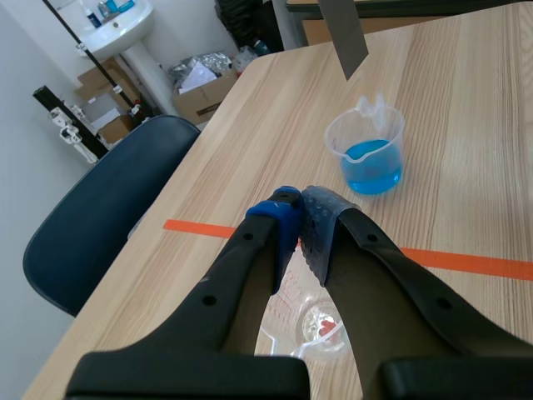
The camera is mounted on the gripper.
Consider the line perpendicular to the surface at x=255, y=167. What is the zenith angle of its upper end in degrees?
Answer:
0°.
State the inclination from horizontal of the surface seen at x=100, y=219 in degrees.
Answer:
57°.
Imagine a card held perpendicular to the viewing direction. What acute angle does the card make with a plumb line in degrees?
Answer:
42°.
